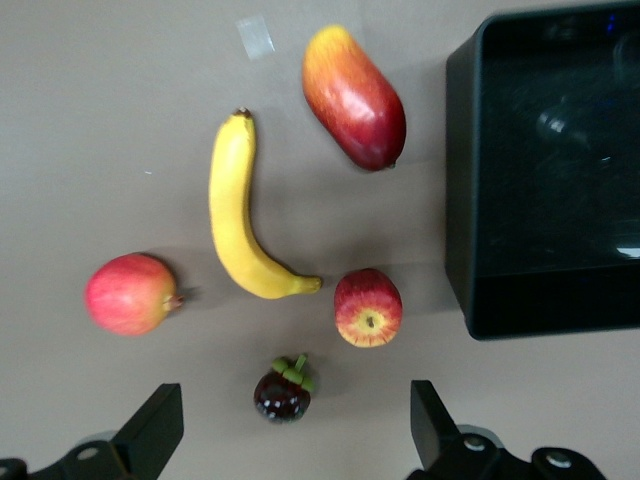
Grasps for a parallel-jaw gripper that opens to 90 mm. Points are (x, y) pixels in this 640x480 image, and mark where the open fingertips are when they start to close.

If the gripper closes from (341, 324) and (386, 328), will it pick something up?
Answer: No

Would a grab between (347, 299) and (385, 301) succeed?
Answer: No

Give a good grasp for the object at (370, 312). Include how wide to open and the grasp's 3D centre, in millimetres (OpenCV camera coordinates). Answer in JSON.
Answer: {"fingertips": [[324, 310], [409, 295]], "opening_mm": 86, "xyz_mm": [44, 59, 387]}

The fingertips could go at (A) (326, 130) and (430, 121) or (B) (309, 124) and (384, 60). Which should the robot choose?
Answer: B

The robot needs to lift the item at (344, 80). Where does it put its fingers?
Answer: [[316, 138], [395, 69]]

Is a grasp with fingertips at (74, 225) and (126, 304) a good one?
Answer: No

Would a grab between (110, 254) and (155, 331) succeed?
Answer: Yes

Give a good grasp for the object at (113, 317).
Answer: [[96, 261], [169, 323]]

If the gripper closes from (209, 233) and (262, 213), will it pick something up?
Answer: Yes

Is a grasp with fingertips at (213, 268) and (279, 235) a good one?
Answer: Yes

